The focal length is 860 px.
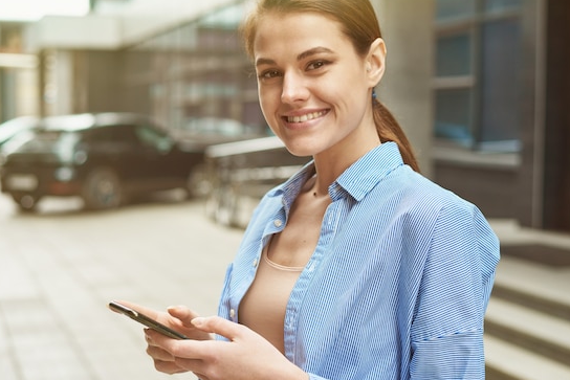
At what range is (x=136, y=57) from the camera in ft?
93.0

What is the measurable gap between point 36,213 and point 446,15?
784 centimetres

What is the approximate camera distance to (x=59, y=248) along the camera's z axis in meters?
11.0

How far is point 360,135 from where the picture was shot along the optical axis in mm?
1566

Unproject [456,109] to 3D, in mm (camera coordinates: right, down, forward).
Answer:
(2333, -1099, 11694)

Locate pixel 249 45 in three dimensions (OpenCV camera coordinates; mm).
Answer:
(-65, -269, 1603)

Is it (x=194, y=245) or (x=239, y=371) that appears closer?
(x=239, y=371)

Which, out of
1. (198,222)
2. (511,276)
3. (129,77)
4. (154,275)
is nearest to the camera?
(511,276)

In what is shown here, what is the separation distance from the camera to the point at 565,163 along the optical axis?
9.55 m

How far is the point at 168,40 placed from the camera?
2402cm

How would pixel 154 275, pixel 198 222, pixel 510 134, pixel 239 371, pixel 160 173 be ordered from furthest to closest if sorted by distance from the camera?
pixel 160 173
pixel 198 222
pixel 510 134
pixel 154 275
pixel 239 371

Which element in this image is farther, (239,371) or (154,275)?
(154,275)

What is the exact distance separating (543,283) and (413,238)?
525 cm

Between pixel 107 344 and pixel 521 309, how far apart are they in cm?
298

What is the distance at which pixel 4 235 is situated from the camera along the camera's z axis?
12392 millimetres

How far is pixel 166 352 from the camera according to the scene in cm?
150

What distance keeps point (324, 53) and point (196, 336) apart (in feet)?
1.83

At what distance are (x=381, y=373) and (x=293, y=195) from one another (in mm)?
445

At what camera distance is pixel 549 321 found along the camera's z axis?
5.67 m

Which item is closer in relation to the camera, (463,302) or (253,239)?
(463,302)

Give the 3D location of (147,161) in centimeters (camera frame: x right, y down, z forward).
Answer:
(-249, -51, 1563)

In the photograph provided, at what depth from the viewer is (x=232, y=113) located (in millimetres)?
18535

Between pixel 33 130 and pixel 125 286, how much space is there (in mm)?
7092
